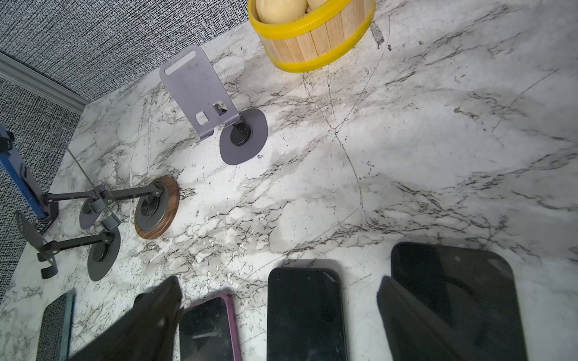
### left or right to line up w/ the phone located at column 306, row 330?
Confirmed: right.

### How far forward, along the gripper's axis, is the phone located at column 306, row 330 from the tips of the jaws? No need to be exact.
Roughly 4 centimetres ahead of the tips.

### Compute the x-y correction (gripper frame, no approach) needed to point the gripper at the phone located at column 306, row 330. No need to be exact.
It's 2 centimetres right and 11 centimetres down.

